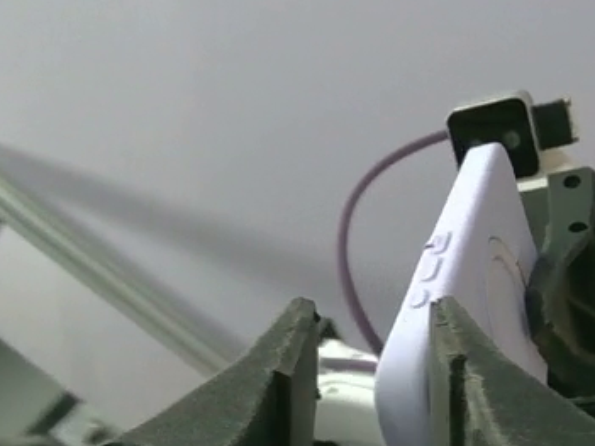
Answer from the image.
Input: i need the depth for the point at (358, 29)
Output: roughly 75.3 centimeters
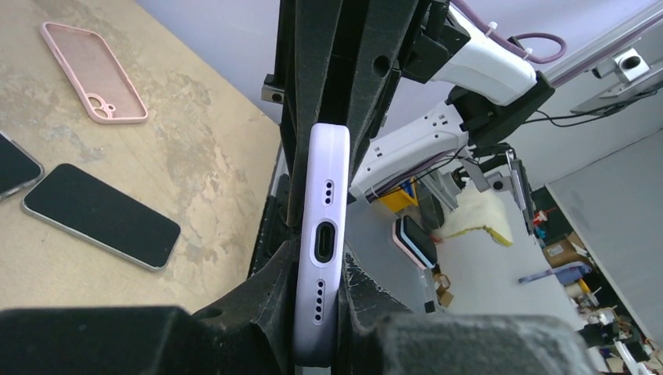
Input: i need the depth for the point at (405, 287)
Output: roughly 82.1 centimeters
